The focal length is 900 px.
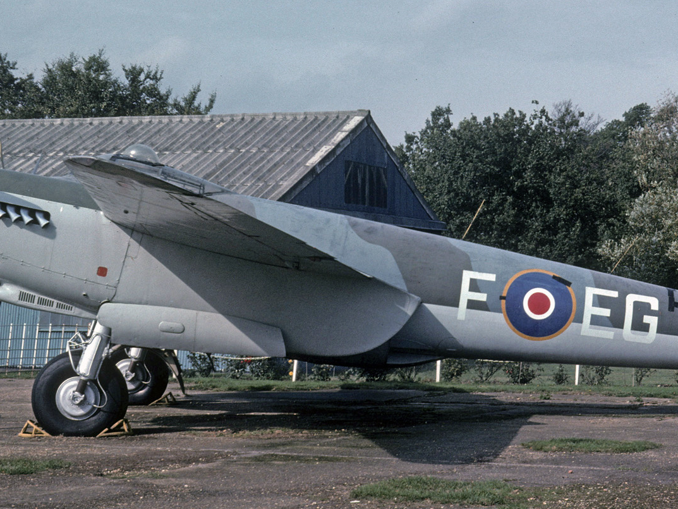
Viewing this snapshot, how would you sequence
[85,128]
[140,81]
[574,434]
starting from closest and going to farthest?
[574,434] → [85,128] → [140,81]

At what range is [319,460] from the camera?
1023cm

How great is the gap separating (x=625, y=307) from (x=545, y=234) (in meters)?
33.0

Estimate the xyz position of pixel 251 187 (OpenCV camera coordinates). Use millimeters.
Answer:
(-2606, -1998, 27345)

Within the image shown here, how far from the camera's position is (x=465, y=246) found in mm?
13618

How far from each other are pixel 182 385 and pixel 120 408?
4.96 meters

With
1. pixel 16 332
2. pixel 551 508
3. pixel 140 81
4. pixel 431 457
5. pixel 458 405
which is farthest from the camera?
pixel 140 81

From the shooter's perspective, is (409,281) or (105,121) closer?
(409,281)

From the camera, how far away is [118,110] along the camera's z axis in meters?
55.8

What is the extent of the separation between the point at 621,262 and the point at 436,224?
9.21 m

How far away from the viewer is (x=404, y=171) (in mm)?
32302

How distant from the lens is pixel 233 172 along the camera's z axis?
28.6 m

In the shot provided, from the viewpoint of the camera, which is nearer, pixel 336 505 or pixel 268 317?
pixel 336 505

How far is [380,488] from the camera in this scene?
8.24 meters

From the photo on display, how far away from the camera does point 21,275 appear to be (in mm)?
12681

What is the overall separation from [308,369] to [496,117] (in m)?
25.5

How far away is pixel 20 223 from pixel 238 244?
3034mm

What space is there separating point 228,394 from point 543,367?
44.9ft

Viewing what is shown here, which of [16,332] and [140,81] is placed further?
[140,81]

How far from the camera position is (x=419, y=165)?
2050 inches

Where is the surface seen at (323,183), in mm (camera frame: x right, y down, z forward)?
(-453, -2227, 28319)

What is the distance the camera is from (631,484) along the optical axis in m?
8.52

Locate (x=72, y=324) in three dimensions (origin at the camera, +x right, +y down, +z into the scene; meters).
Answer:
(-8.16, 2.18, 28.42)
